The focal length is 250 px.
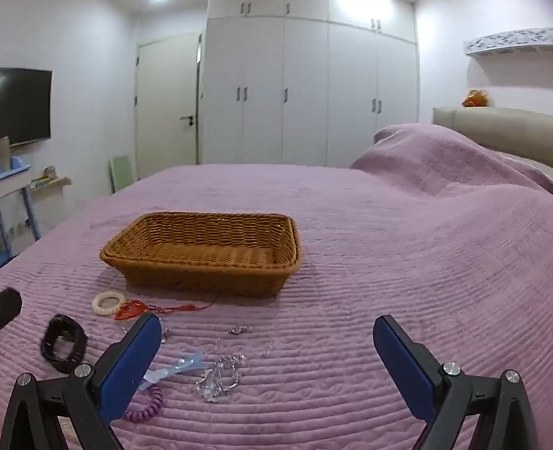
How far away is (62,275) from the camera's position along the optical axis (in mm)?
263

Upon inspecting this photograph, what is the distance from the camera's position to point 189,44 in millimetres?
2260

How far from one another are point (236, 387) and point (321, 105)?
7.634 ft

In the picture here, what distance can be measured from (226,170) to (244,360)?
4.119 feet

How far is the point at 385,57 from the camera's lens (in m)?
1.93

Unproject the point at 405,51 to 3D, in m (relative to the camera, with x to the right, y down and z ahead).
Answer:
(1.336, -1.818, 1.886)

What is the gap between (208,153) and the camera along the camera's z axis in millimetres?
2216

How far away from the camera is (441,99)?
71.18 inches

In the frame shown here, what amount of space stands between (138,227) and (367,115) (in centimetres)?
234.5

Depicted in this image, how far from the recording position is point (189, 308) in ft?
0.91

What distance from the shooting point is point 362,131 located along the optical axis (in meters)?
2.19

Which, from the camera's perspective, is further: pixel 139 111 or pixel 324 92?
pixel 139 111

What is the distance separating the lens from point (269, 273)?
0.29m

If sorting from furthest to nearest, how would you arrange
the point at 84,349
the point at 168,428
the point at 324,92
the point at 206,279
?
1. the point at 324,92
2. the point at 206,279
3. the point at 84,349
4. the point at 168,428

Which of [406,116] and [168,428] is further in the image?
[406,116]

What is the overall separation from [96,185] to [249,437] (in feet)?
8.73

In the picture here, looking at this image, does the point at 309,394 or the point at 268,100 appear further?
the point at 268,100

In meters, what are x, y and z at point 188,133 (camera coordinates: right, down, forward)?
(-0.993, -1.066, 2.628)

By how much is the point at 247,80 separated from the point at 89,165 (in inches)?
65.92

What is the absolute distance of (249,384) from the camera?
19.3 cm

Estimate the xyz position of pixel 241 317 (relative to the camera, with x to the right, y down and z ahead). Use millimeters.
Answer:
(-41, 110, 284)

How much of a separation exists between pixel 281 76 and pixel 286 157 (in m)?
0.77

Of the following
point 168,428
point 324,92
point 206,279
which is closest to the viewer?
point 168,428
